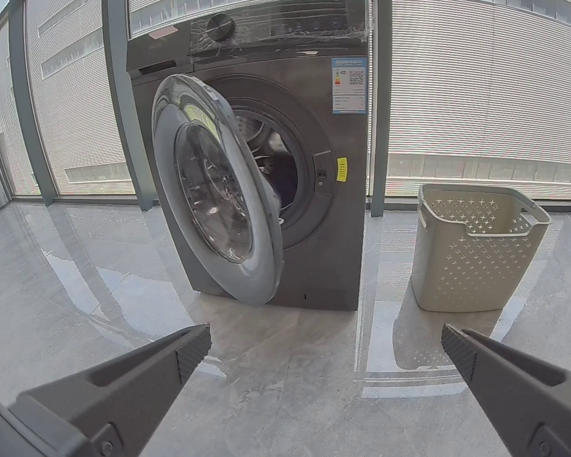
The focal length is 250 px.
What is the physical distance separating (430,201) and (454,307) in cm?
35.9

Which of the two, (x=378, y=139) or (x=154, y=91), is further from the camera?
(x=378, y=139)

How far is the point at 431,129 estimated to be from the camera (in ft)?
3.454

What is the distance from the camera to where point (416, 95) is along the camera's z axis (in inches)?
38.53

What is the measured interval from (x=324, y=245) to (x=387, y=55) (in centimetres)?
85.0

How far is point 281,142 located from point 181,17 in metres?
1.209

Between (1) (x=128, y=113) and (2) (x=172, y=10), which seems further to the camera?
(1) (x=128, y=113)

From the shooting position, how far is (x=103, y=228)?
57.31 inches

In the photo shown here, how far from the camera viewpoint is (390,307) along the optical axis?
29.82 inches

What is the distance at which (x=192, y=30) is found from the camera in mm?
429

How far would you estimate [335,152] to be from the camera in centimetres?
50.2

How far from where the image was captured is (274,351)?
0.688 metres

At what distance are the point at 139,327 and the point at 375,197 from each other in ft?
3.834

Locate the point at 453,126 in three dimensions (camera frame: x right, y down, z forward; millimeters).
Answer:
(842, -508, 1015)

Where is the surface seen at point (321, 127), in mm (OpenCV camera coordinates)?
(72, -207, 481)

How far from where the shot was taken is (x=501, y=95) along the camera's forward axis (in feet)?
2.787

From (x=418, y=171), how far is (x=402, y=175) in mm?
92

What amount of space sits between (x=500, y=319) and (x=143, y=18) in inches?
88.07

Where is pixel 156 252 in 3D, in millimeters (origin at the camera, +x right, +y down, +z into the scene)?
(-639, 125, 1179)

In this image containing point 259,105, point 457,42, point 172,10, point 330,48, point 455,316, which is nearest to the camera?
point 330,48

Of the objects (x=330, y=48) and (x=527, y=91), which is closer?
(x=330, y=48)

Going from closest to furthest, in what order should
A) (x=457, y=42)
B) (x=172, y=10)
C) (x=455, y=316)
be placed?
(x=455, y=316) < (x=457, y=42) < (x=172, y=10)

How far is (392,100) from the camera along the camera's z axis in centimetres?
102.2
